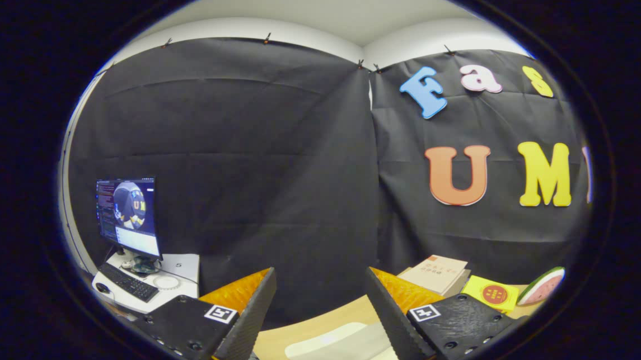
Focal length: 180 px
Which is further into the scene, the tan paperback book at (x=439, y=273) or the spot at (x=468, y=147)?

The spot at (x=468, y=147).

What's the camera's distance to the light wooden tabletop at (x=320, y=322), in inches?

Looks like 14.8 inches.

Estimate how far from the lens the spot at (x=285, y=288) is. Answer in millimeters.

It's about 764 millimeters away.

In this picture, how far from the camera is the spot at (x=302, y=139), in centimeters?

Somewhere near 83.8 centimeters.

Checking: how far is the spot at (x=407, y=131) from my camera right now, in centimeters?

The camera is 88.9 centimeters from the spot at (x=407, y=131).

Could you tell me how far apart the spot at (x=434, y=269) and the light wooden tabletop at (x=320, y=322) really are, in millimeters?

approx 438 millimeters

